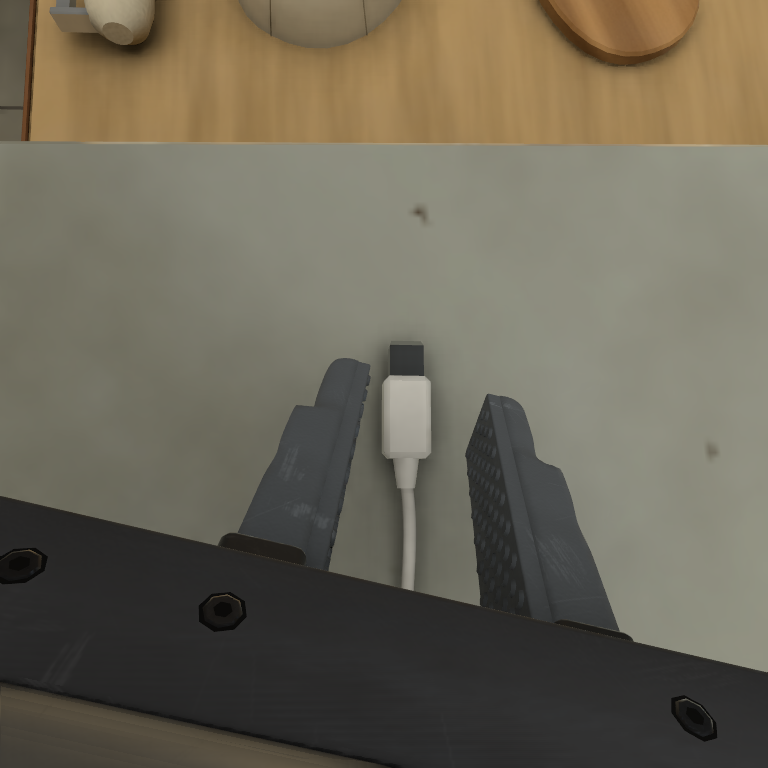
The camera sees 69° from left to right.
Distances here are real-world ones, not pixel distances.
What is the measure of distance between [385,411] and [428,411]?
1.5cm

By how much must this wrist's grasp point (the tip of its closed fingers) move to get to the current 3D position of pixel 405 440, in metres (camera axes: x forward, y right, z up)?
(0.033, -0.003, -0.012)

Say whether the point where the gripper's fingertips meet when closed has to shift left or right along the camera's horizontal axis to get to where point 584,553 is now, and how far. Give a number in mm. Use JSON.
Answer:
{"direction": "right", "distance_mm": 25}

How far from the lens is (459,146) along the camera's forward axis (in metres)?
0.219

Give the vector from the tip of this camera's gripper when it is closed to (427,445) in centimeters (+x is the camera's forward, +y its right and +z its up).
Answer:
(3.4, 0.5, -1.4)

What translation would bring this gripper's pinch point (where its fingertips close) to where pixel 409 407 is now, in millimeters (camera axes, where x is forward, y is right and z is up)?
(35, -1, -1)

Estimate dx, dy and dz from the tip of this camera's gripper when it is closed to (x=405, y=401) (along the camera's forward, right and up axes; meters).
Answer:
(0.035, -0.003, 0.001)

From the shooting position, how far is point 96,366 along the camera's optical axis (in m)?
0.195

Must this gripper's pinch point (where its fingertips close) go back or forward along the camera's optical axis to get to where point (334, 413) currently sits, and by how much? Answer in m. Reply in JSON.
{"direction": "back", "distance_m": 0.034}

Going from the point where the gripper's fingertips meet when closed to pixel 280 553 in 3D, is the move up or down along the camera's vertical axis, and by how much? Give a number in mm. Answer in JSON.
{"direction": "down", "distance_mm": 17}

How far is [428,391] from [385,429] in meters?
0.020

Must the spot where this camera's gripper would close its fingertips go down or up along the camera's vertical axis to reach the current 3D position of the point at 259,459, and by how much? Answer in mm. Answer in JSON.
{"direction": "down", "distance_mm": 20}

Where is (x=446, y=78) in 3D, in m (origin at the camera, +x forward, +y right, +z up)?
(0.391, 0.044, 0.215)

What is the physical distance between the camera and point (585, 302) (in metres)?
0.213

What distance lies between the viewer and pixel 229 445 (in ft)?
0.638

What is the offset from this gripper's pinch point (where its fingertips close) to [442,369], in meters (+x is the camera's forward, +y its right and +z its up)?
(0.052, 0.012, 0.012)

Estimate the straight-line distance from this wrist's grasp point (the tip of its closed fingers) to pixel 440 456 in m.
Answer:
0.052

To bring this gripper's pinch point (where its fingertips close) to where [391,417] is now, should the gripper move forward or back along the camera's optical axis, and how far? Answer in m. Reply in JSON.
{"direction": "forward", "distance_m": 0.034}

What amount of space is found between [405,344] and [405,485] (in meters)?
0.048

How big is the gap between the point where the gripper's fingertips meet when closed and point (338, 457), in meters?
0.050
